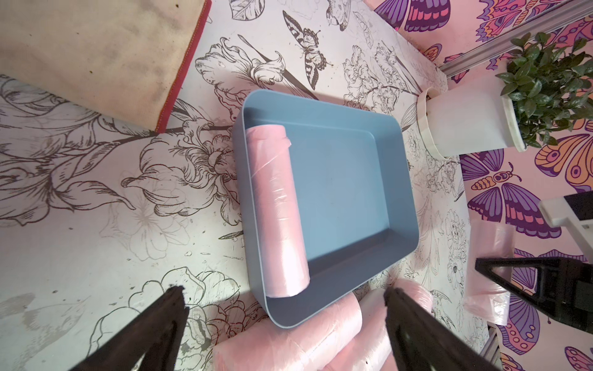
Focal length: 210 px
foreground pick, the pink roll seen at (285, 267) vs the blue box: The pink roll.
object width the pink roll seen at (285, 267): 3.6 centimetres.
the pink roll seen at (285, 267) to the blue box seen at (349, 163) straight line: 18.2 centimetres.
